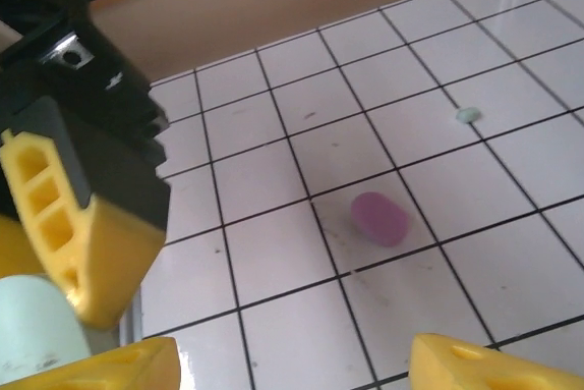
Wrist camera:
Question: If we want the gripper farther from the tiny mint green earbud at (466, 114), do we nudge it right or left?
Answer: Left.

Question: Based on the image, should the gripper go left or right to approach the pink-purple earbud at (380, 218)?
Answer: Right.

Question: For moving the tiny mint green earbud at (466, 114) to the pink-purple earbud at (380, 218), state the direction in the image: up or down.
Answer: Down.

